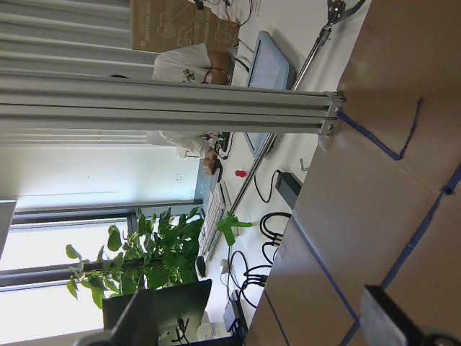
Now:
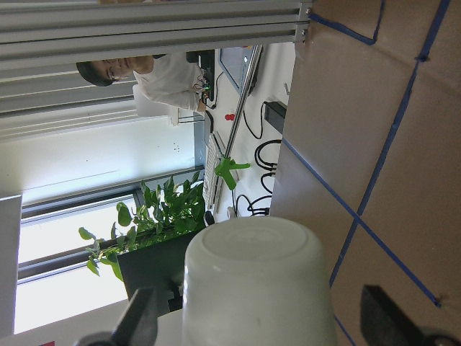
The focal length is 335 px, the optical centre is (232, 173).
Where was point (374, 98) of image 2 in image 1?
[393, 211]
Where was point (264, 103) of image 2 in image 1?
[277, 171]
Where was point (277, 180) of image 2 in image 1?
[279, 254]
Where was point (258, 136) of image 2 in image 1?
[266, 200]
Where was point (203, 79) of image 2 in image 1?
[219, 130]
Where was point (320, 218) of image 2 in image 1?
[319, 307]
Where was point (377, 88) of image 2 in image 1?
[397, 202]
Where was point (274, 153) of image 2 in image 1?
[280, 224]
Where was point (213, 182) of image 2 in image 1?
[212, 230]
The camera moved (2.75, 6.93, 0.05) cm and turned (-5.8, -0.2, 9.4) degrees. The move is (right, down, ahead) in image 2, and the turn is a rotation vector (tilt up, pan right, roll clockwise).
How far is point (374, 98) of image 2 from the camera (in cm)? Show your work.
Match in image 1: (393, 211)
Lens distortion: small
With the camera's turn undone = (393, 211) rotated by (5.8, 0.2, -9.4) degrees = (395, 150)
Disparity in y = 150 - 98 = 52 px
Pixels from centre = 150 - 173 = -23 px
Depth = (focal length · move down - pixels from centre · move ahead) / disparity = (335 · 6.93 - (-23) · 0.05) / 52 = (2321.55 - (-1.15)) / 52 = 2322.7 / 52 = 44.7 cm
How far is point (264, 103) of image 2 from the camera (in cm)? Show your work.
Match in image 1: (277, 171)
Lens distortion: small
With the camera's turn undone = (277, 171) rotated by (5.8, 0.2, -9.4) degrees = (275, 130)
Disparity in y = 130 - 103 = 27 px
Pixels from centre = 130 - 173 = -43 px
Depth = (focal length · move down - pixels from centre · move ahead) / disparity = (335 · 6.93 - (-43) · 0.05) / 27 = (2321.55 - (-2.15)) / 27 = 2323.7 / 27 = 86.1 cm
